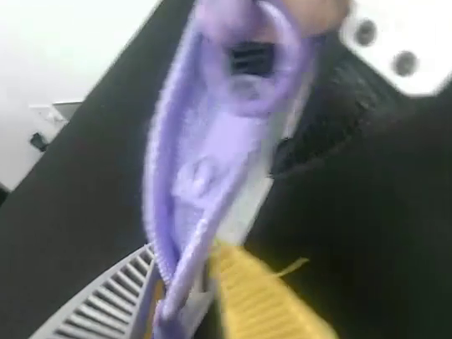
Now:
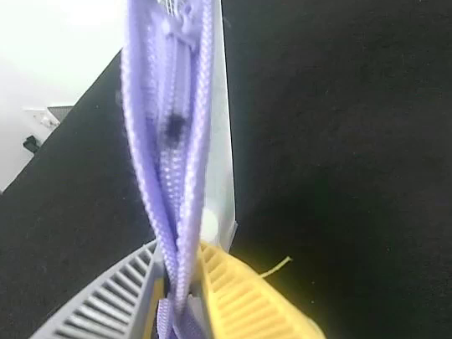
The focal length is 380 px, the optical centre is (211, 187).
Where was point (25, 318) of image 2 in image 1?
hidden
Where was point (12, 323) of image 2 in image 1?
hidden
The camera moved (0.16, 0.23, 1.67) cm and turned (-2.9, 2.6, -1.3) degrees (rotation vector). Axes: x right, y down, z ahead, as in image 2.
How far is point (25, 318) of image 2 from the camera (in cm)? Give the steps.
In image 1: hidden, so can't triangulate
Estimated depth ~ 35.4 cm
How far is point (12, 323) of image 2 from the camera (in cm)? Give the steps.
In image 1: hidden, so can't triangulate
Estimated depth ~ 35.7 cm
